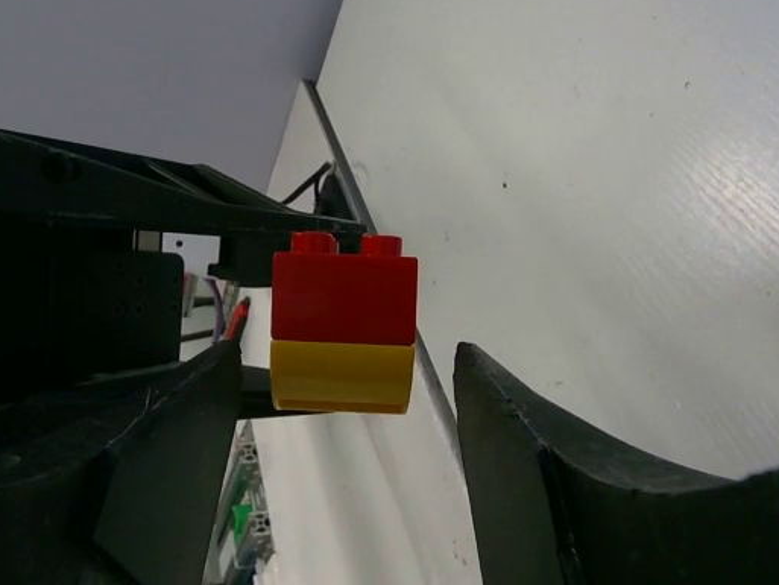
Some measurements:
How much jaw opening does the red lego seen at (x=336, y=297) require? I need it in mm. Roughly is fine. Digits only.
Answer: 18
